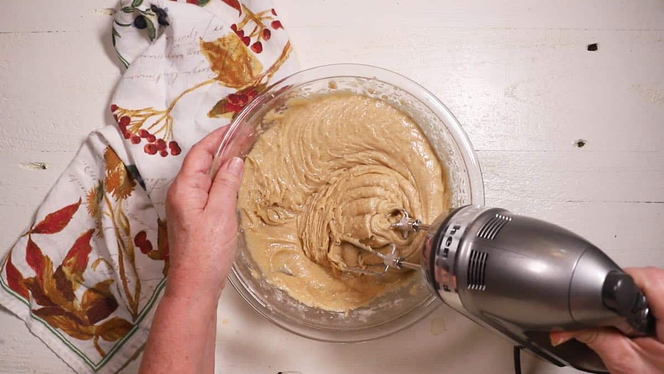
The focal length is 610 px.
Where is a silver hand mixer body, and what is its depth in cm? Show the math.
Position in the image: (531, 281)
Edge pixels: (409, 229), (653, 331)
Size in pixels = √((653 − 409)² + (331 − 229)²) = 264 px
True size ≈ 19.7 cm
Depth = focal length × true size ÷ size in pixels = 610 × 19.7 ÷ 264 = 45.5 cm
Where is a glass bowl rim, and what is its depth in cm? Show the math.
Position in the image: (457, 141)
Edge pixels: (328, 341), (388, 69)
Size in pixels = √((388 − 328)² + (341 − 69)²) = 279 px
True size ≈ 27.7 cm
Depth = focal length × true size ÷ size in pixels = 610 × 27.7 ÷ 279 = 60.6 cm
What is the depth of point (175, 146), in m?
0.64
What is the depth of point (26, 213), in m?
0.66
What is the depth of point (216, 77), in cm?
64.5
